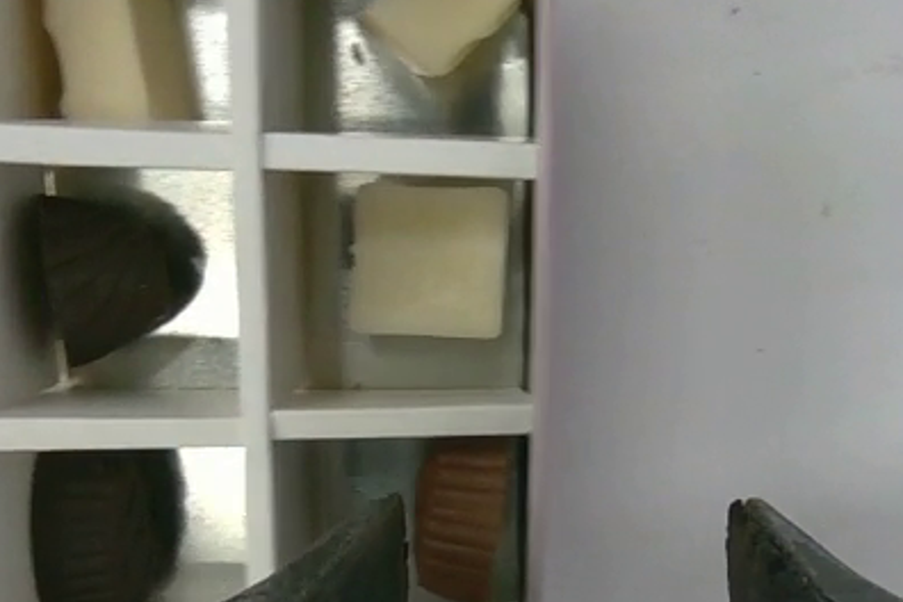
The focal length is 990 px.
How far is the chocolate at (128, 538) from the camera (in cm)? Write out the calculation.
True span ≈ 2.8 cm
Endpoints: (33, 541), (181, 537)
Span in the image = √((181 − 33)² + (541 − 537)²) = 148 px
Distance = focal length × true span ÷ span in the image = 990 × 2.8 ÷ 148 = 18.7 cm
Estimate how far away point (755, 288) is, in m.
0.209
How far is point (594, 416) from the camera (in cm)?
21.0
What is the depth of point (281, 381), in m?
0.160
